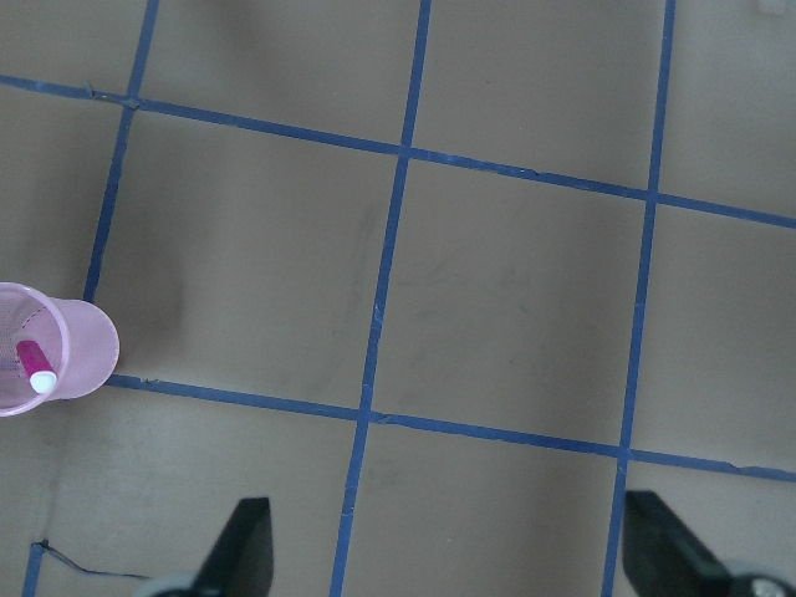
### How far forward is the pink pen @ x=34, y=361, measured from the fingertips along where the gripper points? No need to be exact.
about 9 inches

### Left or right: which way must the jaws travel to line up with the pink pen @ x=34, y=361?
left

